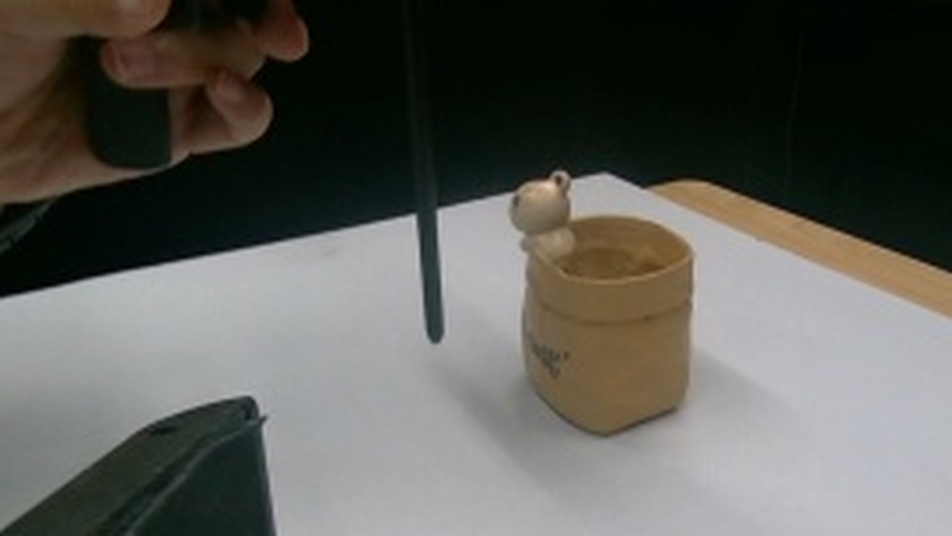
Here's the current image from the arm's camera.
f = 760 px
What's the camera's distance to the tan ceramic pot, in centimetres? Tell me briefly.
Looks like 31.3 cm.
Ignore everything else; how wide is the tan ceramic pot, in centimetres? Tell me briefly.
7.5 cm or so.
